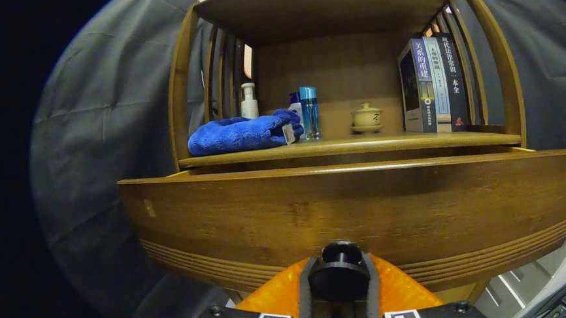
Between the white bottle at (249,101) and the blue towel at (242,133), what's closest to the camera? It's the blue towel.
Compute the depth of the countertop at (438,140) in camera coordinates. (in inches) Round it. 8 inches.
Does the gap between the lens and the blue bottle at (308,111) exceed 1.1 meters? no
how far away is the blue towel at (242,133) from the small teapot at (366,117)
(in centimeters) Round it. About 31 centimeters.
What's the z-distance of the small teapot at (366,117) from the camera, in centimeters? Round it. Estimated at 47 centimeters.
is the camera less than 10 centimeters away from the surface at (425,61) no
